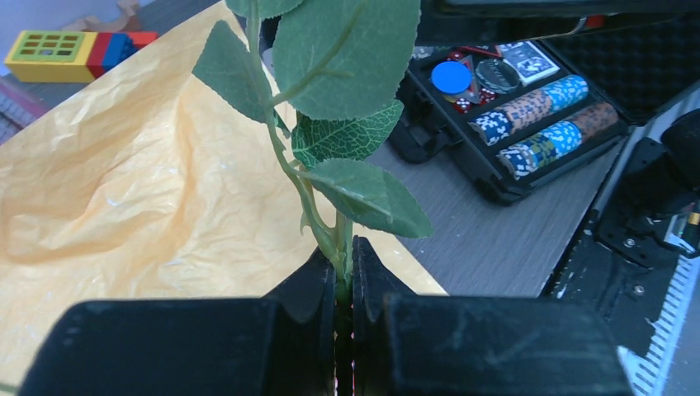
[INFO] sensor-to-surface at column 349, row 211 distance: 0.093 m
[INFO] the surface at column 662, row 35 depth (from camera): 0.452 m
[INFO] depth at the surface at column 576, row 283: 0.400 m
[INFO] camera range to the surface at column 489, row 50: 0.480 m
